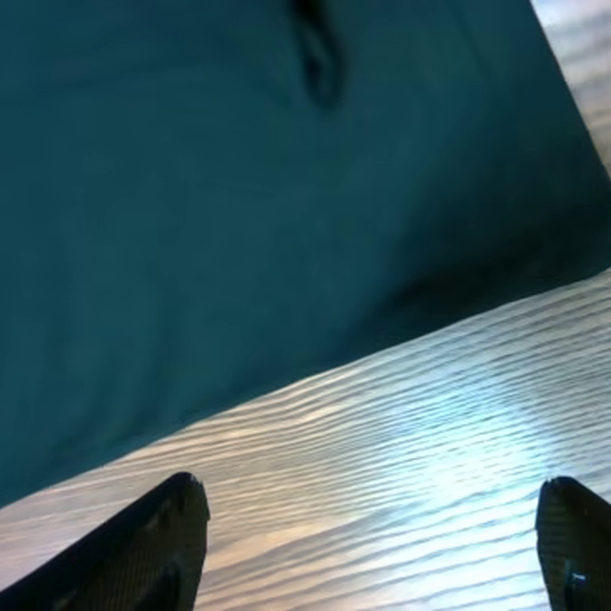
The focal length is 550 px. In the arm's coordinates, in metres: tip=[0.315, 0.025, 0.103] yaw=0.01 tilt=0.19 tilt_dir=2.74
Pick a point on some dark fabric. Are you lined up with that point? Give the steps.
Dark fabric: pixel (180, 196)
Where the gripper would land: (425, 294)
Offset right in the picture ~ -0.091 m
Offset up in the picture ~ 0.032 m
Picture right, in the arm's axes = (cos(yaw), sin(yaw)) = (cos(0.01), sin(0.01)) = (1.000, 0.010)
Picture up, in the arm's axes = (-sin(yaw), cos(yaw)) = (-0.010, 1.000)
Move = offset right * picture right + offset up * picture up = -0.091 * (1.000, 0.010) + 0.032 * (-0.010, 1.000) = (-0.091, 0.031) m
Target = tip + move = (0.315, 0.025) + (-0.091, 0.031) = (0.224, 0.056) m
Length of the move = sqrt((-0.091)**2 + 0.031**2) = 0.096 m
Lined up (within 0.02 m)? 0.096 >= 0.02, so no
